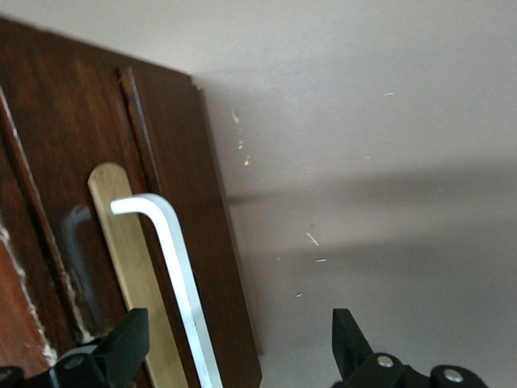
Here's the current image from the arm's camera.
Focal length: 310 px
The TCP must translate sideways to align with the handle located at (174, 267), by 3.6 cm to the left.
